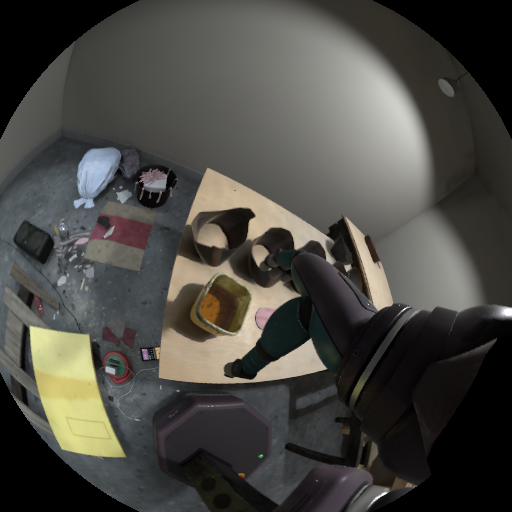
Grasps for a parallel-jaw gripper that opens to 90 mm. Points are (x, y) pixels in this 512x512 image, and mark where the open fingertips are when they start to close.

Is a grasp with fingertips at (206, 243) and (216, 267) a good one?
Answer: Yes

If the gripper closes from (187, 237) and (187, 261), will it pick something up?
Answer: No

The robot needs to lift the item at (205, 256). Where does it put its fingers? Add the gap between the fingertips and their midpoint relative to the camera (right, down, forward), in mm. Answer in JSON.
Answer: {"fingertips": [[223, 246], [223, 268]], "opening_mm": 57, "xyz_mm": [-73, 2, 378]}

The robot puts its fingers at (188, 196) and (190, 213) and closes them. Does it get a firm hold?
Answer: No

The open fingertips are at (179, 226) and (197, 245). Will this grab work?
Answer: No

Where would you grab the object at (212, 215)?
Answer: [[200, 211], [204, 230]]

